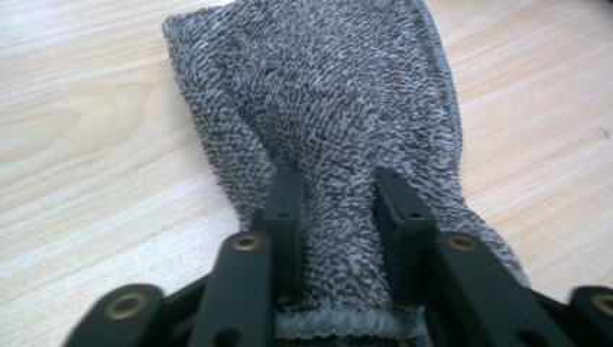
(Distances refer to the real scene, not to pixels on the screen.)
distance from pixel [48, 304] to pixel [25, 60]?
=> 4.1 in
Are the camera and pixel [161, 243] more than 8 in apart?
=> No
Which has the larger depth value, pixel [25, 60] or pixel [279, 61]?
=> Pixel [25, 60]
